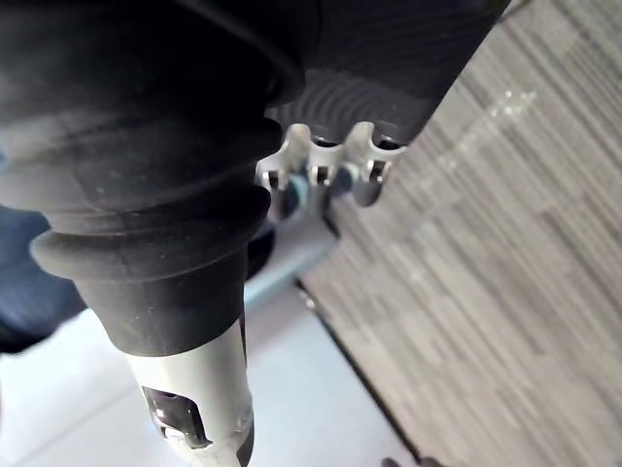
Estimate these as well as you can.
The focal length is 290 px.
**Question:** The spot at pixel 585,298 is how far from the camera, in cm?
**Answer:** That's 63.2 cm.

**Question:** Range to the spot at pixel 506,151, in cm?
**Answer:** Looks like 61.1 cm.

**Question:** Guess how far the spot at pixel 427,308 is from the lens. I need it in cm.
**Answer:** It's 105.2 cm away.

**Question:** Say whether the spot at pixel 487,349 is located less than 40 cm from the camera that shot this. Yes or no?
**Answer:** no

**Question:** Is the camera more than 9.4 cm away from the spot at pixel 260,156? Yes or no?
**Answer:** no

